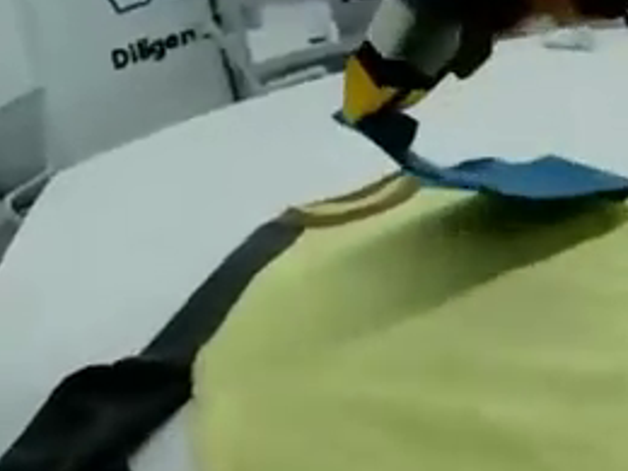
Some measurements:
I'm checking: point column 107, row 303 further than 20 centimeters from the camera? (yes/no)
yes
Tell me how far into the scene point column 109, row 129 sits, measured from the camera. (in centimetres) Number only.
250.5
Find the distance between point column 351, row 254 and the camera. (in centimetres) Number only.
38.6
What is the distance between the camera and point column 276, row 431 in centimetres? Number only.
25.3
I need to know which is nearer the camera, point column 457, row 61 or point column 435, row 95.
point column 457, row 61
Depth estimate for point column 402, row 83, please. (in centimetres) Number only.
27.5
